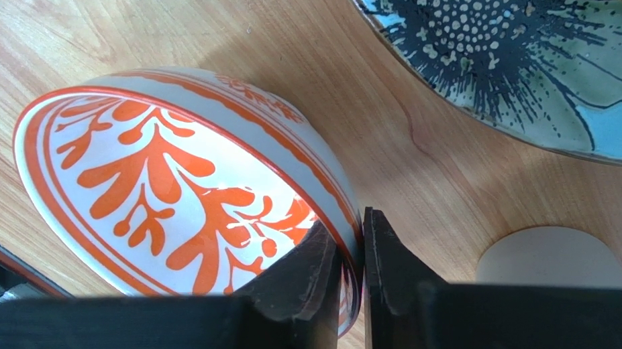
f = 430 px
- Determine whether the pale teal flowered plate @ (492,69) is down or up from the small red-and-white patterned ceramic bowl @ (159,189) in the image.
= up
- Answer left or right: which side of the hand is the pale teal flowered plate @ (492,69) on in the photo?
= right
- Horizontal direction for moving the pale teal flowered plate @ (492,69) to the small red-and-white patterned ceramic bowl @ (159,189)? (left/right)
= left
- Camera-relative depth: does the small red-and-white patterned ceramic bowl @ (159,189) move closer or farther to get to the pale teal flowered plate @ (492,69)?
= closer
